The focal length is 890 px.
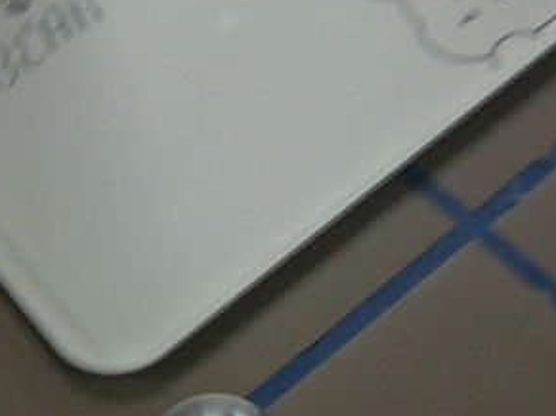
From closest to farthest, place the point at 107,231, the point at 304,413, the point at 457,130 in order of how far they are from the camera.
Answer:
the point at 304,413 → the point at 107,231 → the point at 457,130

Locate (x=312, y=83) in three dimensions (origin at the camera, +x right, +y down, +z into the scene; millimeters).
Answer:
(18, -67, 488)

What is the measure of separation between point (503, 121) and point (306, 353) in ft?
0.54

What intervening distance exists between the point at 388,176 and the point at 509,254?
7.1cm

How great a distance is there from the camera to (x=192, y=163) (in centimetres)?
46.6

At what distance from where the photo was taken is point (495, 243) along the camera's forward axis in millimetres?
463

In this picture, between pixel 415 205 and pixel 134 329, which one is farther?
pixel 415 205

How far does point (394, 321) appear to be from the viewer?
44.2 centimetres

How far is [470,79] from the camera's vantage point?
0.49 meters

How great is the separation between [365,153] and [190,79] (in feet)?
0.34

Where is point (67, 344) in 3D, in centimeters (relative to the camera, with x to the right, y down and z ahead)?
(-10.3, 6.7, 42.6)

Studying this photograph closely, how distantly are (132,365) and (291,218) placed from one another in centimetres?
11.0

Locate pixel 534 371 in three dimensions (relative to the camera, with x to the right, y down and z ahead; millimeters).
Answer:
(119, 77, 435)

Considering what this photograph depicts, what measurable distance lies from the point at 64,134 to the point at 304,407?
191mm

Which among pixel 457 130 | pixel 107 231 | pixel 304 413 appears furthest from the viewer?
pixel 457 130

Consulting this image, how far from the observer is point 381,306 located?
17.49 inches

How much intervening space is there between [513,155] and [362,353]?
13.4 cm

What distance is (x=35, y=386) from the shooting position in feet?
1.37

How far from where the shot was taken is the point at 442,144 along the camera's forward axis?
479mm

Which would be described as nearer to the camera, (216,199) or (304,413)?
(304,413)

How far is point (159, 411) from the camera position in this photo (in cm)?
41.5

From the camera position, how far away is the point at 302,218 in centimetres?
45.7

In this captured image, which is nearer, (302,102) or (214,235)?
(214,235)
